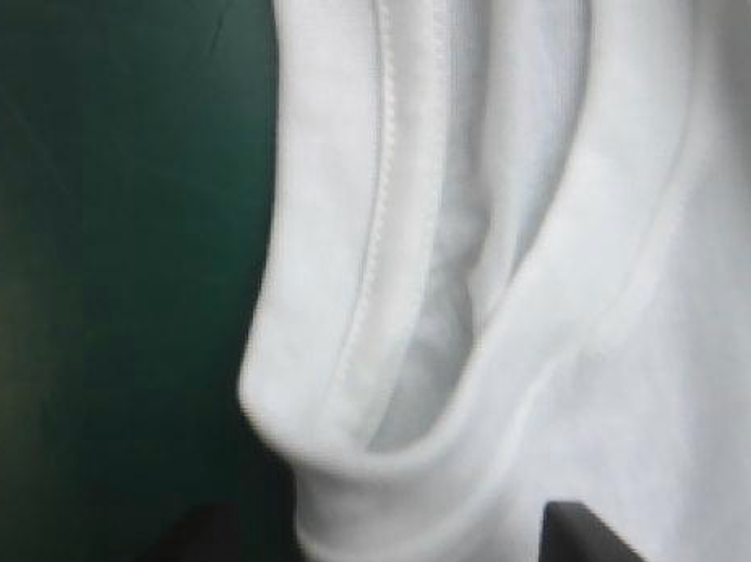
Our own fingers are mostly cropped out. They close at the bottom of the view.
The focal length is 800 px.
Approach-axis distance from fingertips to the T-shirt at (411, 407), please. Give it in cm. About 2.2cm
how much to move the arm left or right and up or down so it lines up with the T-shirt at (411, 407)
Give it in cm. Right 0.3cm, up 1.5cm
